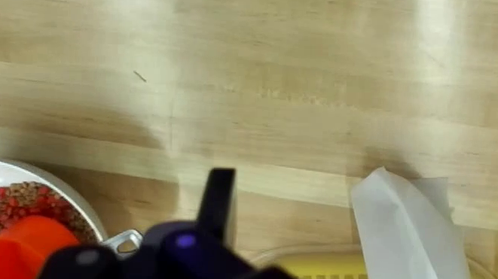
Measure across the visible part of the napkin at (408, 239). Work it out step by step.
Real size: about 7.5 cm
Edge pixels: (360, 242), (463, 237)
Size in pixels = sqrt((463 - 360)^2 + (242 - 237)^2) = 103 px
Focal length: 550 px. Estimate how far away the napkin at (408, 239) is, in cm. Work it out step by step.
Depth = focal length * real size / size in pixels = 550 * 7.5 / 103 = 40.0 cm
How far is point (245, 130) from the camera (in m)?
0.415
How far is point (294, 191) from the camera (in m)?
0.427
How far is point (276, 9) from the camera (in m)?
0.383
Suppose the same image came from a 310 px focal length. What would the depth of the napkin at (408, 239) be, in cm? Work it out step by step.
Depth = focal length * real size / size in pixels = 310 * 7.5 / 103 = 22.6 cm
